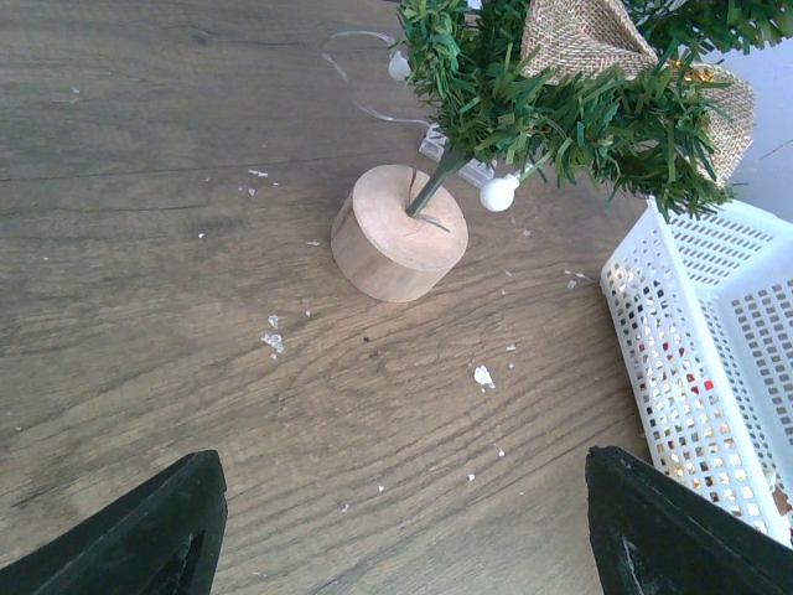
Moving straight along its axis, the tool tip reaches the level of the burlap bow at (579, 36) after 4.1 inches.
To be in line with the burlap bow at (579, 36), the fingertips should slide 2.2 inches to the right.
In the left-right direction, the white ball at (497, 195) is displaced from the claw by 1.7 inches to the right.
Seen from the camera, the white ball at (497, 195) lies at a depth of 8.6 inches.
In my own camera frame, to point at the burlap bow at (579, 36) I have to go up.
